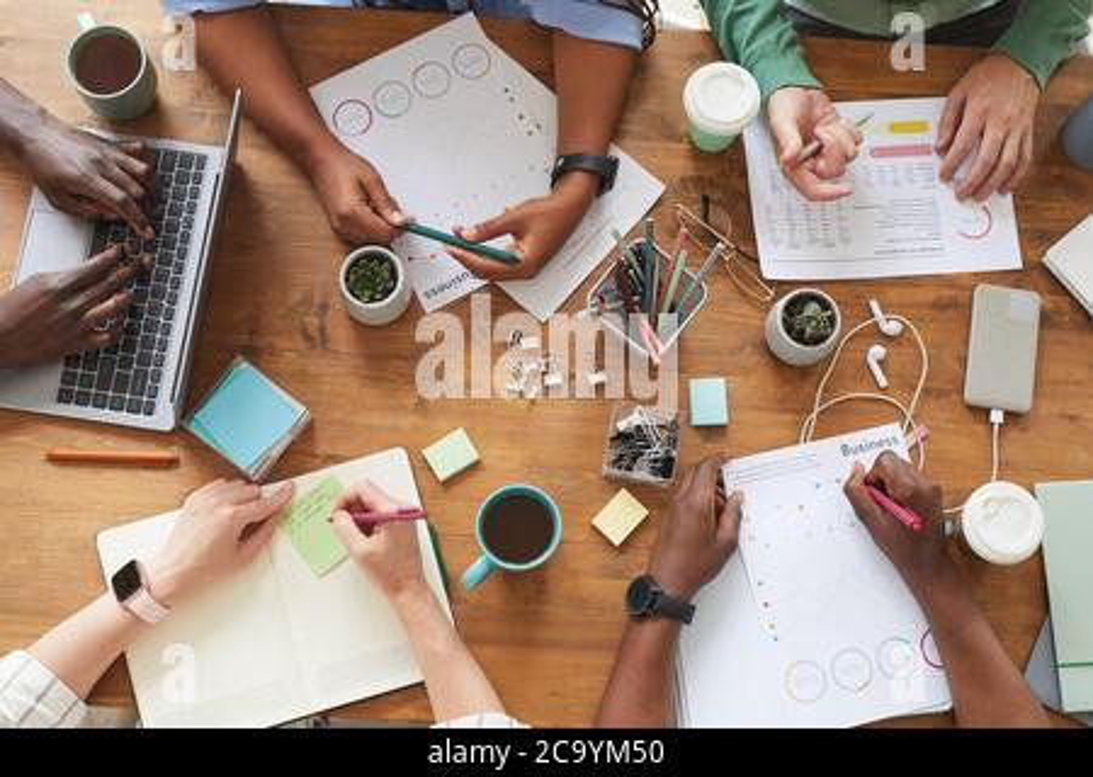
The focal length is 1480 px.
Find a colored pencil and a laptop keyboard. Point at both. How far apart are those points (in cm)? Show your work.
Colored pencil: pixel (110, 457), depth ≈ 159.3 cm
Laptop keyboard: pixel (151, 297), depth ≈ 161.9 cm
Gap across the image ≈ 17.8 cm
Depth gap = 161.9 - 159.3 = 2.6 cm
Distance = √(gap across the image² + depth gap²) = √(17.8² + 2.6²) = 18.0 cm
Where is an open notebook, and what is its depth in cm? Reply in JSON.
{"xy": [273, 627], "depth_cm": 155.7}
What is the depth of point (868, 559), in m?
1.592
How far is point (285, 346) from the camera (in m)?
1.638
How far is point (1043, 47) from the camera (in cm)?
172.0
